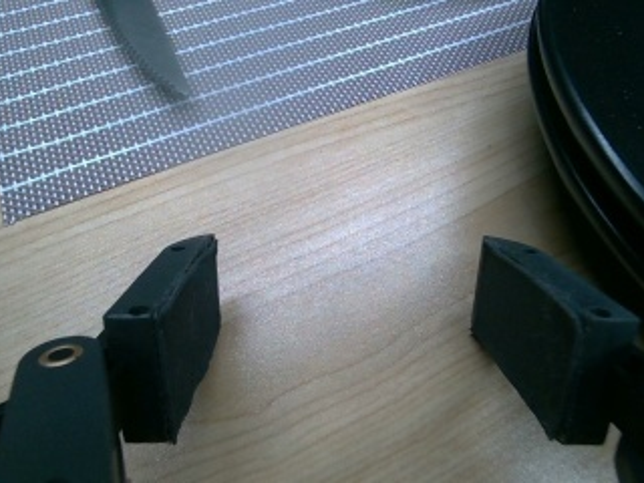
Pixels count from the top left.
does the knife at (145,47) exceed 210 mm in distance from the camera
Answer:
no
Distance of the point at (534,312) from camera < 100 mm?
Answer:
yes
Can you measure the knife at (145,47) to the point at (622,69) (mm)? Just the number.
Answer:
147
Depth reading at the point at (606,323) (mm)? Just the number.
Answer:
63
